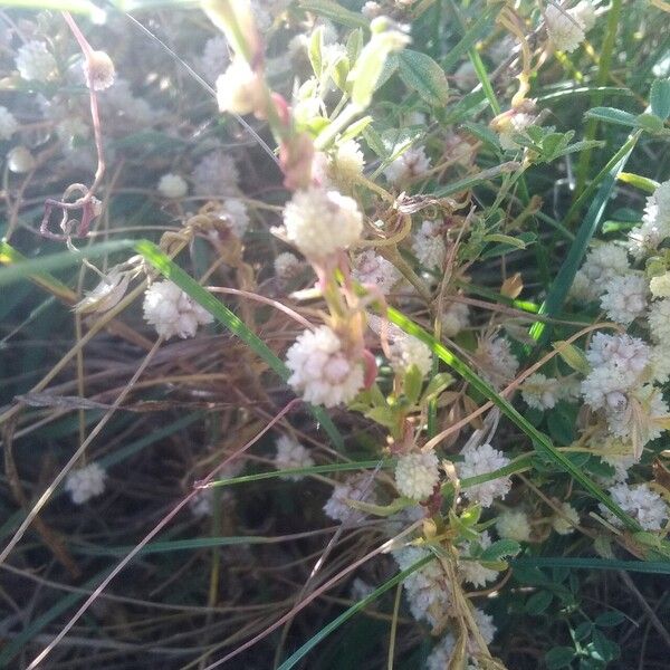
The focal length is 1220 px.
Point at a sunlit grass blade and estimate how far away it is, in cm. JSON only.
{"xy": [510, 413], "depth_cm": 18.4}
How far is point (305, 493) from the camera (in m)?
0.24
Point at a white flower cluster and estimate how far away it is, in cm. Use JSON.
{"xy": [424, 585], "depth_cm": 19.4}
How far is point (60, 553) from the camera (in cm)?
23.8
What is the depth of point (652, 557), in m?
0.19
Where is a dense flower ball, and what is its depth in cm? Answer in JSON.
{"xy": [323, 369], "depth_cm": 14.8}
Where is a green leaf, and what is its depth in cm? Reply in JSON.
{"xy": [228, 323], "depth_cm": 18.2}
